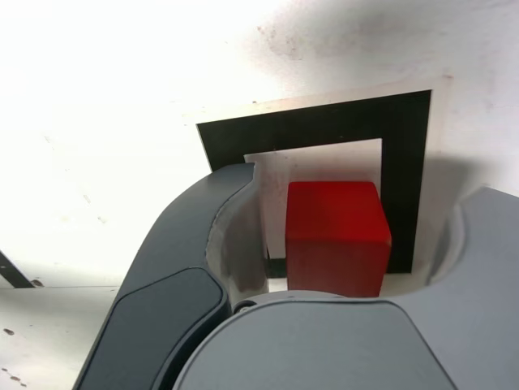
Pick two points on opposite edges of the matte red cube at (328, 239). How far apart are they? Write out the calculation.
Real size ≈ 4.0 cm
Edge pixels: (285, 239), (390, 239)
Apparent size = 390 − 285 = 105 px
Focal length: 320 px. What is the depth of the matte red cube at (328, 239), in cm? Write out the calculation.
Depth = focal length × real size ÷ apparent size = 320 × 4.0 ÷ 105 = 12.2 cm
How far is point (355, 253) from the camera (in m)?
0.12
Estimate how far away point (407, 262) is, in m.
0.18
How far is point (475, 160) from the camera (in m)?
0.14
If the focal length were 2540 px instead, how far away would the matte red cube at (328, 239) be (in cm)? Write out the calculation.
Depth = focal length × real size ÷ apparent size = 2540 × 4.0 ÷ 105 = 96.8 cm
